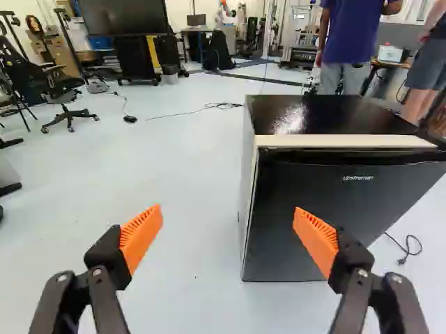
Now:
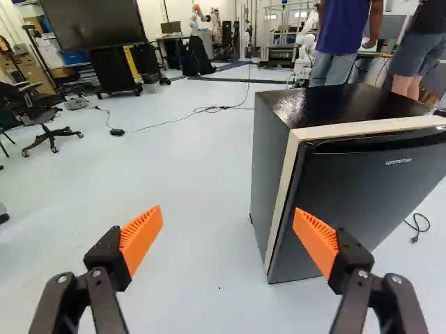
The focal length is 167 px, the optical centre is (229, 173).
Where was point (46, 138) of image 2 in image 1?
[64, 118]
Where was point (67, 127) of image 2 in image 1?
[86, 109]
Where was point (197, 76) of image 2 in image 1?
[216, 70]
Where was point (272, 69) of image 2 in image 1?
[292, 70]
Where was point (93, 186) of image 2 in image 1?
[99, 168]
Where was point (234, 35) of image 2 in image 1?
[259, 32]
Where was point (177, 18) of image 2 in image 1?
[203, 11]
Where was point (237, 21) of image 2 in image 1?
[263, 18]
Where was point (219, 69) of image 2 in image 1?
[239, 65]
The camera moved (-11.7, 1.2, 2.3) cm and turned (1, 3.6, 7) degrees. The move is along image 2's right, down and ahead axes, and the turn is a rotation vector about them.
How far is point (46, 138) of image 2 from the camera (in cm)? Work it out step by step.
Same point in image 1: (64, 118)
Lens distortion: too large to triangulate
Depth ~ 215.6 cm
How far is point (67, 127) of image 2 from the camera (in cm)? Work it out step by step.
Same point in image 1: (86, 109)
Lens distortion: small
Without the rotation = (86, 109) rotated by (-1, -3.6, -7) degrees = (61, 128)
Disparity in x = 61 - 67 = -6 px, too small to triangulate
Depth ~ 225.8 cm
